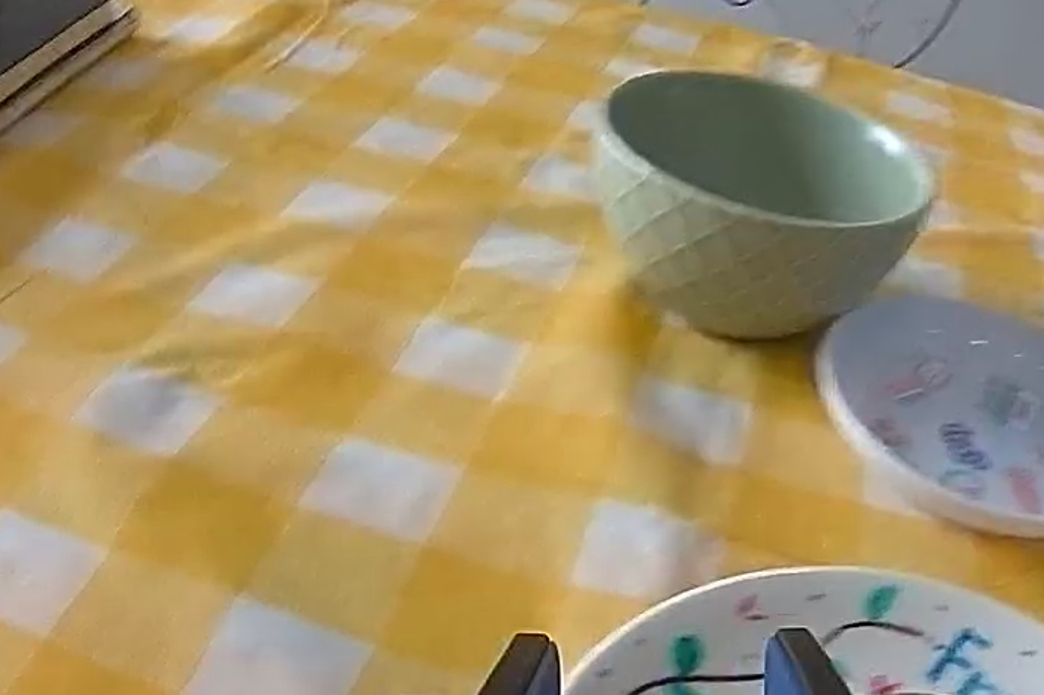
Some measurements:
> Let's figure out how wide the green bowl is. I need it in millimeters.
86
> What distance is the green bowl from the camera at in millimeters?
282
